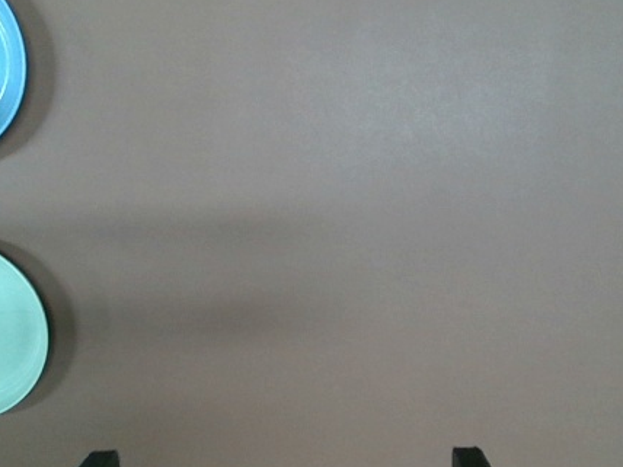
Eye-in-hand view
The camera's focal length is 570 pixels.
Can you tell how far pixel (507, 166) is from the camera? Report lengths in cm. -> I'd estimate 56.8 cm.
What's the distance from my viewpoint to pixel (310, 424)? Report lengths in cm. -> I'd estimate 61.0 cm.
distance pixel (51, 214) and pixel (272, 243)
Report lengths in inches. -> Just about 9.1 in.
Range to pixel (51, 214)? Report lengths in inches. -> Pixel (51, 214) sits about 23.1 in away.
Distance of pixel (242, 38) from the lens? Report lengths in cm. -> 55.8 cm.
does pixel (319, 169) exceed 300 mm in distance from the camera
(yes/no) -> yes
